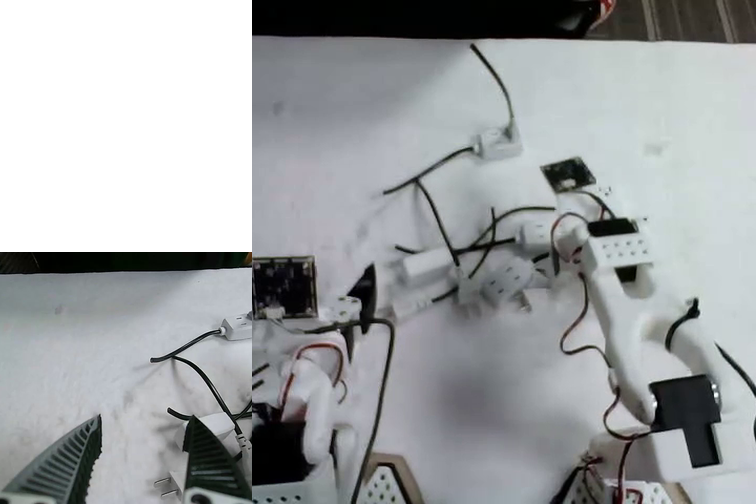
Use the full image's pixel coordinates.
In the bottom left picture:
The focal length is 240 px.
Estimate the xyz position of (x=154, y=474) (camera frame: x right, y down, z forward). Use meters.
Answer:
(0.023, 0.080, 0.200)

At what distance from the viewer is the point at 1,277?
34.6cm

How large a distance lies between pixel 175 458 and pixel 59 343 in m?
0.175

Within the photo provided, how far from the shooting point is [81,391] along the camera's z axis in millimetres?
241

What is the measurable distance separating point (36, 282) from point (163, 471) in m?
0.300

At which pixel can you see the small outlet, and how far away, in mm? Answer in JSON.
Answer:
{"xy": [242, 327], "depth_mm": 275}

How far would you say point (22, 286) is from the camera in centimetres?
33.1

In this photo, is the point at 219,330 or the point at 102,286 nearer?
the point at 219,330

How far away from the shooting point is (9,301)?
1.032ft

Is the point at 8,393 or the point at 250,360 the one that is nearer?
the point at 8,393

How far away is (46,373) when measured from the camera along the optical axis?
252mm

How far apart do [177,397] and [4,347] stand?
7.96 inches

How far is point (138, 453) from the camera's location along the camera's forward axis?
0.209 metres

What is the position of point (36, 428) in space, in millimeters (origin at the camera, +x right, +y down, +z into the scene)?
(-83, 47, 220)

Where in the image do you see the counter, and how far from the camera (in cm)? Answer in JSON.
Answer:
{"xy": [52, 357], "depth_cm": 26.4}

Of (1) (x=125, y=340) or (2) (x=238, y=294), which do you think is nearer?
(1) (x=125, y=340)

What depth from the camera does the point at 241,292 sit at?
324 millimetres

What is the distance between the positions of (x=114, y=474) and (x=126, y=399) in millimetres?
71

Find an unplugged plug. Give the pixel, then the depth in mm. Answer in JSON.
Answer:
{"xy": [178, 482], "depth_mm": 185}

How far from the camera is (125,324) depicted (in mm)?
292
